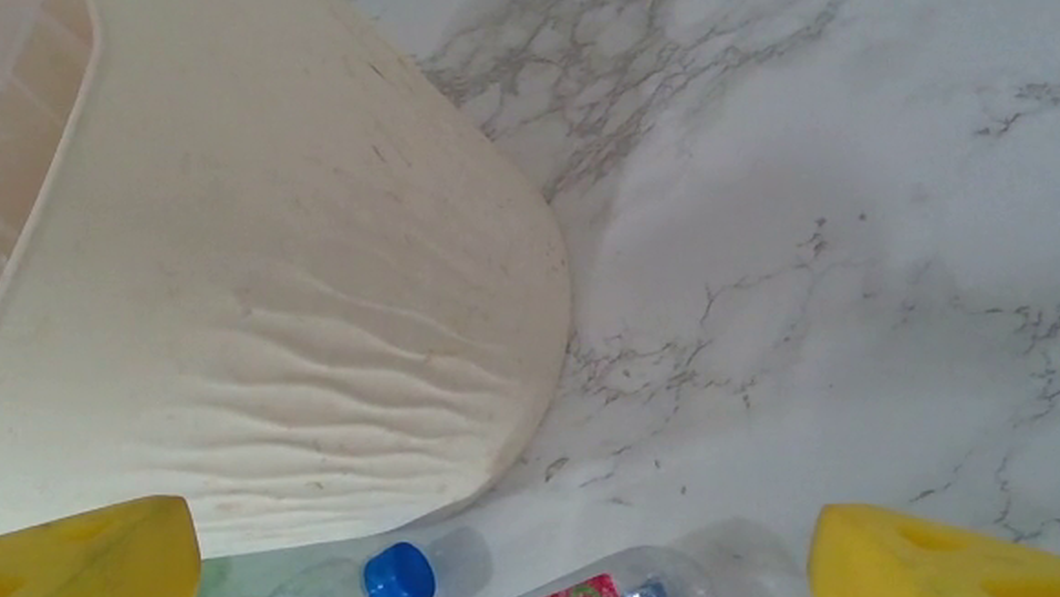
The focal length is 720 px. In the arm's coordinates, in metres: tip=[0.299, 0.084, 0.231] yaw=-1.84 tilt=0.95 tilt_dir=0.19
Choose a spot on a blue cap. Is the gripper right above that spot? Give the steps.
Blue cap: at (396, 576)
Where the gripper would land: (821, 548)
Error right in the image ≈ -0.169 m
Error up in the image ≈ -0.011 m
Image right, in the arm's axes = (cos(yaw), sin(yaw)) = (cos(-1.84), sin(-1.84)) = (-0.266, -0.964)
Image up, in the arm's axes = (-sin(yaw), cos(yaw)) = (0.964, -0.266)
Move = error right · image right + error up · image up = -0.169 · (-0.266, -0.964) + (-0.011) · (0.964, -0.266) = (0.034, 0.166) m
Target = tip + move = (0.299, 0.084) + (0.034, 0.166) = (0.333, 0.250) m
Length of the move = √(0.034² + 0.166²) = 0.169 m
Lined up (within 0.02 m)? 0.169 ≥ 0.02, so no
